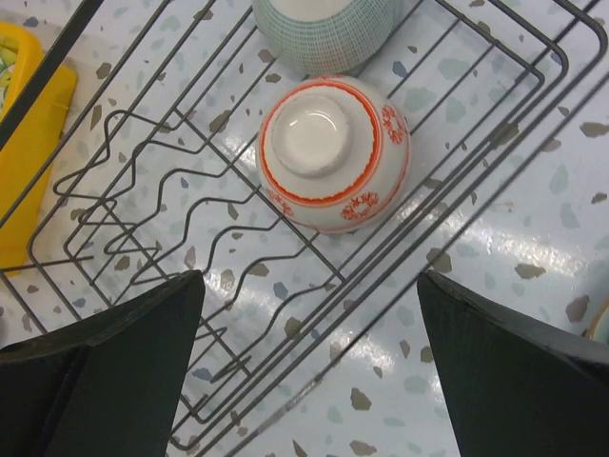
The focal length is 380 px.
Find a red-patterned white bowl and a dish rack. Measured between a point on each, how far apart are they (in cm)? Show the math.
Red-patterned white bowl: at (333, 156), depth ≈ 21.8 cm
Dish rack: at (169, 145), depth ≈ 34.1 cm
Difference in the image plane ≈ 14.7 cm
Depth difference = 34.1 − 21.8 = 12.3 cm
Total distance = √(difference in the image plane² + depth difference²) = √(14.7² + 12.3²) = 19.2 cm
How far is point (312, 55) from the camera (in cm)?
25.9
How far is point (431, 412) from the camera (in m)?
0.283
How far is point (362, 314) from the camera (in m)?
0.297
